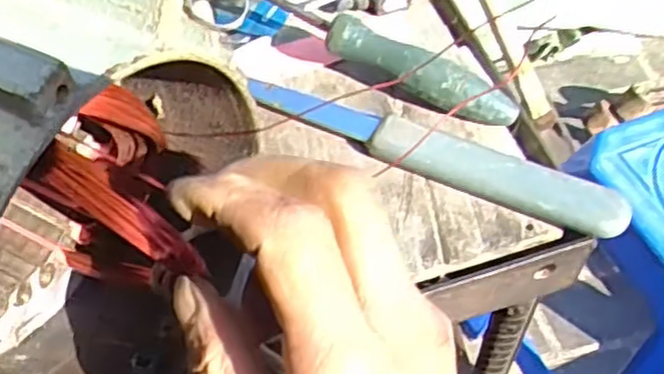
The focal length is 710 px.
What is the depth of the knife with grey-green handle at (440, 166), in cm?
35.1
